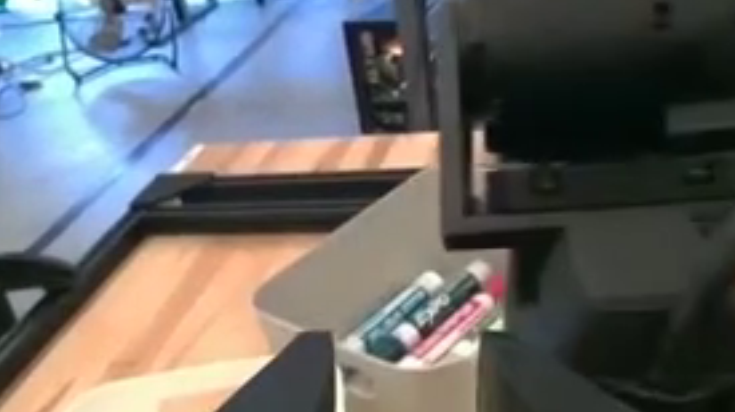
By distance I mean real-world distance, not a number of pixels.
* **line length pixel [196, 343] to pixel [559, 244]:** 0.45 m
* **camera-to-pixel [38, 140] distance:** 3.72 m
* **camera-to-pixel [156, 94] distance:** 3.95 m
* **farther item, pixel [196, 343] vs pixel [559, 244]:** pixel [196, 343]
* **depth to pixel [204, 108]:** 3.68 m
